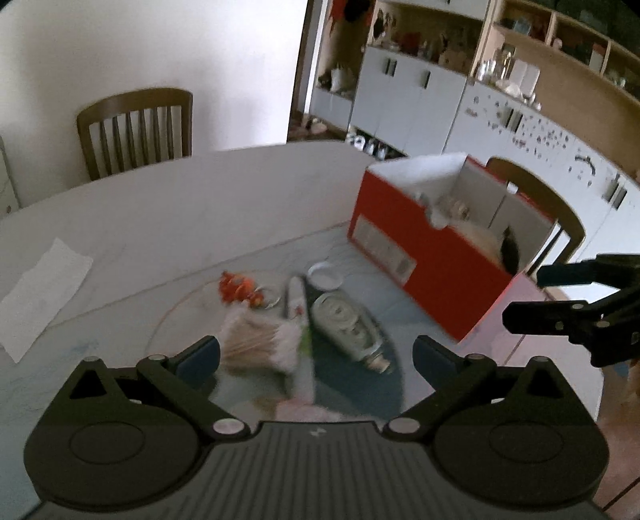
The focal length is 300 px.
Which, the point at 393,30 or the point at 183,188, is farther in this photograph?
the point at 393,30

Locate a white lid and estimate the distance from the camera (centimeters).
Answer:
(325,275), 34.6 centimeters

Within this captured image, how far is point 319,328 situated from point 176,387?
0.225 metres

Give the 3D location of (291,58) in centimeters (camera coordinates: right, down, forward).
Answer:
(-11.4, -93.8, 111.4)

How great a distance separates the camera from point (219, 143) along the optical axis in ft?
4.010

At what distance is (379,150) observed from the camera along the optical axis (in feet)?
8.299

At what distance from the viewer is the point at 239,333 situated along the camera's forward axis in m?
0.260

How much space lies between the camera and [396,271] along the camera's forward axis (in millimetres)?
362

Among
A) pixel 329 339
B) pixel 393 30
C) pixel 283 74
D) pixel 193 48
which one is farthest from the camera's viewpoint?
pixel 393 30

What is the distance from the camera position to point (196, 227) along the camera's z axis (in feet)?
1.251

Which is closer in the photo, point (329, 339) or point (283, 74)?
point (329, 339)

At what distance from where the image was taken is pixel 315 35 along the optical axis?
236.7cm

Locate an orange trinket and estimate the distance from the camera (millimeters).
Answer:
[240, 288], 307 millimeters

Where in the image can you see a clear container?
(344, 324)

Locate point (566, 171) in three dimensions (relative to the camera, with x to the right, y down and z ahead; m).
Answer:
(1.518, -0.573, 1.275)

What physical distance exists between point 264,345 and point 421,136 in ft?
7.506

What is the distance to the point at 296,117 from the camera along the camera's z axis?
2.993m

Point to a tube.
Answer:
[298, 304]

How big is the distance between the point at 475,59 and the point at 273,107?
145.0 cm

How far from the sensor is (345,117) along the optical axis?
8.660 feet

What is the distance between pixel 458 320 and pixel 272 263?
0.227 meters
